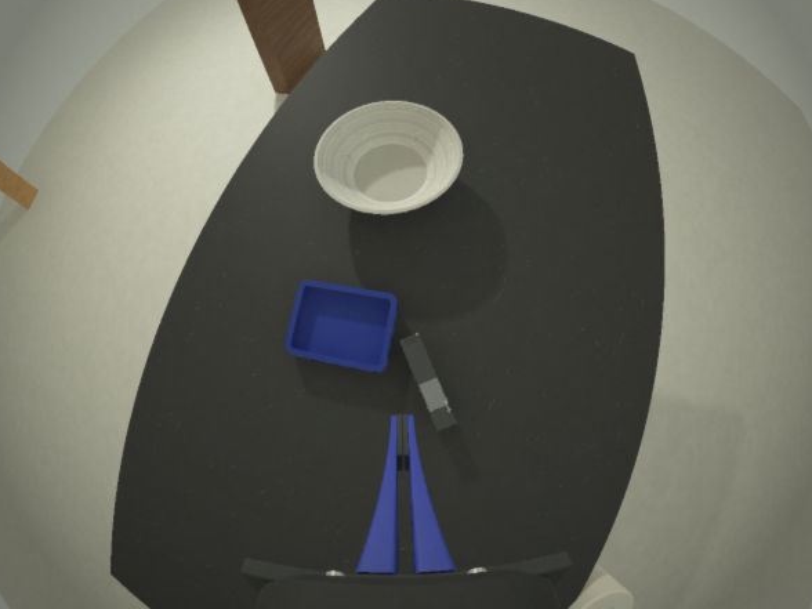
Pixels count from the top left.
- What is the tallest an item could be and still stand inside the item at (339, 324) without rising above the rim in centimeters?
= 1.4
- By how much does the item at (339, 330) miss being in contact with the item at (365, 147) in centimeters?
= 7.3
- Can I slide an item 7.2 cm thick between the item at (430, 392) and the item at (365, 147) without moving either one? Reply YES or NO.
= YES
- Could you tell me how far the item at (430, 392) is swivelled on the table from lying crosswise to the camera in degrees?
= 68
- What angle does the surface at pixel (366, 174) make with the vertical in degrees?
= 90
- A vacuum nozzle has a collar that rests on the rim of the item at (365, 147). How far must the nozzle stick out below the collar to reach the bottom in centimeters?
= 4.0
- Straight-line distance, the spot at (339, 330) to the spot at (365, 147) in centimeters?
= 22.0
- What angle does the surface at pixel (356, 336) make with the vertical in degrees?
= 90
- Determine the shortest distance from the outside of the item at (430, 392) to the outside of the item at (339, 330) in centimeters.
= 0.9
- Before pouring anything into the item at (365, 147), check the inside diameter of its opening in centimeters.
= 15.3
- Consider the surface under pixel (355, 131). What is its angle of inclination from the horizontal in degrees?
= 49
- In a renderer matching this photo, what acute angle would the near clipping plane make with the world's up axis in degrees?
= 76
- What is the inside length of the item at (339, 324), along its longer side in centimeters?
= 8.8
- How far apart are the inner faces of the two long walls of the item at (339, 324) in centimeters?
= 6.3
